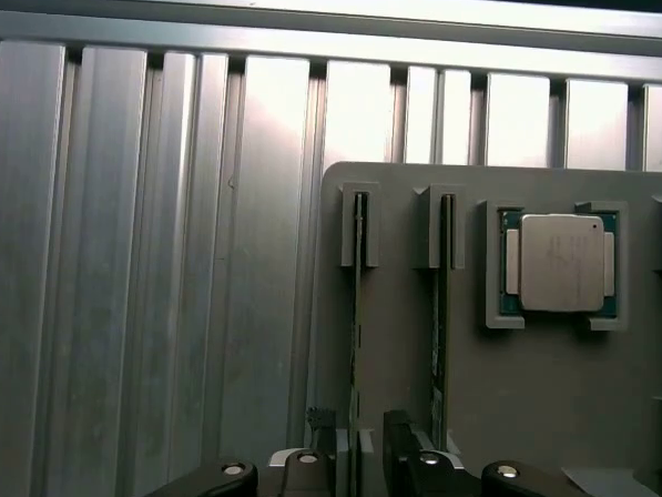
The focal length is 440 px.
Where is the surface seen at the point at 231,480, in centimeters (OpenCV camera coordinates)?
(-2.2, 5.1, 9.5)

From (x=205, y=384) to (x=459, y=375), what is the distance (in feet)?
0.391

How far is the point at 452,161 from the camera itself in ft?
0.702

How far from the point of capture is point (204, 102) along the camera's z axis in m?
0.216

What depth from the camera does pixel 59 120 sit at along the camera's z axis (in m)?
0.214

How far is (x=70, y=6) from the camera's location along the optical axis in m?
0.217

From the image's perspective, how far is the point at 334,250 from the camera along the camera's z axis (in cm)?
20.5

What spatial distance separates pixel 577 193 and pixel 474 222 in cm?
5.3

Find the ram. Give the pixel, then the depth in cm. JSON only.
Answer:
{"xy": [358, 321], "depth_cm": 18.3}

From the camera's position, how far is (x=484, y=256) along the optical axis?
197 millimetres

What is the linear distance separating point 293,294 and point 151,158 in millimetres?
96

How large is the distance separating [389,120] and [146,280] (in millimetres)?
142

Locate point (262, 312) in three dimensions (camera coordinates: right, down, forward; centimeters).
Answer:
(-3.3, 3.1, 20.9)

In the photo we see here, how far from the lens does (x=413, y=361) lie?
0.199 meters

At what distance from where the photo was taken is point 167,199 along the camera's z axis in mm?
213

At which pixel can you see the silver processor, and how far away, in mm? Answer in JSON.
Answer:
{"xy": [556, 263], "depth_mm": 189}
